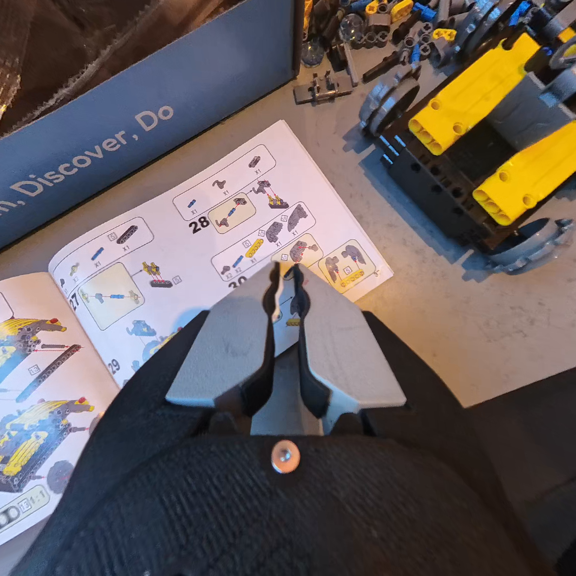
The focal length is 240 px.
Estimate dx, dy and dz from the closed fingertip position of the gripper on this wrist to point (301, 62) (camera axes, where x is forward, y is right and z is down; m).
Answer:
(0.012, 0.010, -0.139)

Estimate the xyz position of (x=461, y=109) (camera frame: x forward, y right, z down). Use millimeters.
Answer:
(120, 86, -89)

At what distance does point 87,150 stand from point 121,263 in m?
0.06

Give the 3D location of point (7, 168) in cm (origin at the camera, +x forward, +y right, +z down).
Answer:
(11.5, -13.3, -5.7)

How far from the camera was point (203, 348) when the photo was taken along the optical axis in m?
0.08

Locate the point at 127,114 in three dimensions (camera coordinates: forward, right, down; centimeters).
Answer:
(12.3, -8.2, -8.9)

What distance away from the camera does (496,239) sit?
132 millimetres

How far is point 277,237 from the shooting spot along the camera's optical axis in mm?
156

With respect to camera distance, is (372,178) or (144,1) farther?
(372,178)

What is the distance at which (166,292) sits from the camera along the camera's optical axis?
0.15 metres

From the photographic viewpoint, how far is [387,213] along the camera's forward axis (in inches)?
6.20

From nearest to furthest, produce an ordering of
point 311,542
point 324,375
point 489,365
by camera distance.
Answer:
point 311,542
point 324,375
point 489,365

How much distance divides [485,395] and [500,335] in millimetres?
38

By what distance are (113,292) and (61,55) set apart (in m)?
0.11

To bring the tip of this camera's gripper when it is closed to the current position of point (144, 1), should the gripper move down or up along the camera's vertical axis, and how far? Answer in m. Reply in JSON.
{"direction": "up", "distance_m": 0.097}

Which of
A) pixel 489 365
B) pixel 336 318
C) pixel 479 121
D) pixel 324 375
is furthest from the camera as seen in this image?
pixel 489 365

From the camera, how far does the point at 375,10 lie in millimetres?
162

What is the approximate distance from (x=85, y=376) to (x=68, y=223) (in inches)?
3.92

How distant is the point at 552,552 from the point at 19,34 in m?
0.50

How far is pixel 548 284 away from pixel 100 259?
28.1cm

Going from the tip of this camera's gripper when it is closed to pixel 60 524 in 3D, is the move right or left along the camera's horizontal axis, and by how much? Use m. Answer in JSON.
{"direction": "left", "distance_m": 0.041}

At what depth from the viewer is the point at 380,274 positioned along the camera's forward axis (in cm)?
15.4

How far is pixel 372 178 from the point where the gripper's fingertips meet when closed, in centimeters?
8.0

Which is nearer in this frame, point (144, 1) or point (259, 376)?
point (259, 376)

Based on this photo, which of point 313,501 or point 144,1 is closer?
point 313,501

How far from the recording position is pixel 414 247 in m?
0.16

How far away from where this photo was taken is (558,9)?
0.12 metres
